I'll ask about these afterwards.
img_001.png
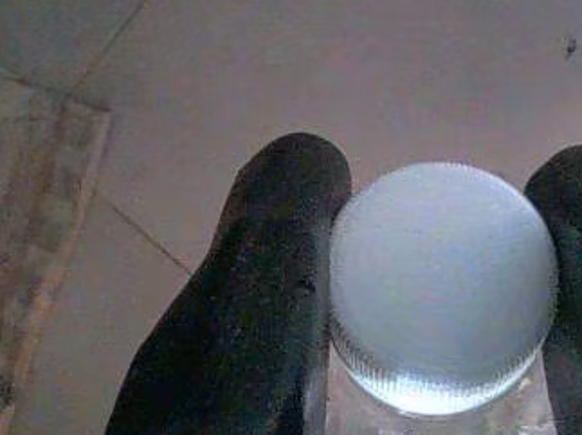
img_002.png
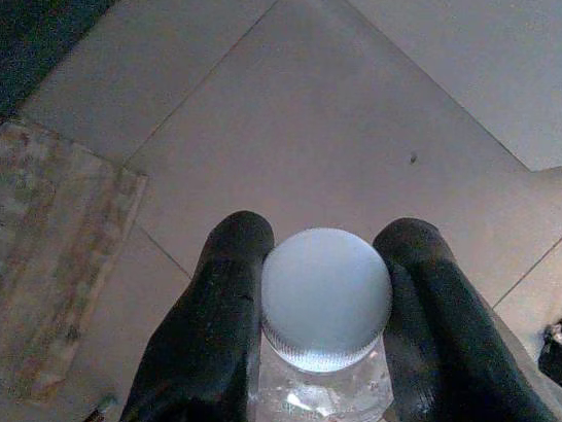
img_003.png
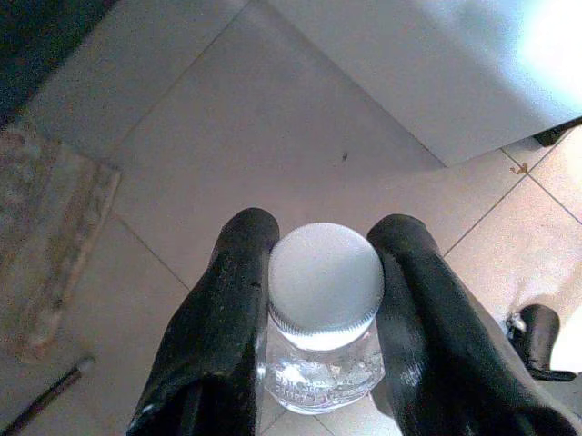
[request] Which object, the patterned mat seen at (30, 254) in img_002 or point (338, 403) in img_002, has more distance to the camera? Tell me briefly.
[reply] The patterned mat seen at (30, 254) in img_002 sits farther back.
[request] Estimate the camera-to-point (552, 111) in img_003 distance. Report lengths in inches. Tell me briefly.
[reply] Close to 14.9 in.
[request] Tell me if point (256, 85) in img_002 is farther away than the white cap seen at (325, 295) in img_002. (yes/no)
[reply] yes
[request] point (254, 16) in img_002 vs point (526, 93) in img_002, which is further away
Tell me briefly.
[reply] Farther: point (254, 16) in img_002
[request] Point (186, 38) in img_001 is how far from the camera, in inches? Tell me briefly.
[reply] 28.2 in from the camera.
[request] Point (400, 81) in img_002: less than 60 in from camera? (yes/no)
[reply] yes
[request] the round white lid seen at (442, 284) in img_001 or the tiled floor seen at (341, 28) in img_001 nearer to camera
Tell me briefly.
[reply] the round white lid
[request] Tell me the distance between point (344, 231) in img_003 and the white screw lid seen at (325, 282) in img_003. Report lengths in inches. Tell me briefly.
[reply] Just about 0.6 in.
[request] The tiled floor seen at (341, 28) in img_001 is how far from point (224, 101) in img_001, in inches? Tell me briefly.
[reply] Estimated: 5.2 in.
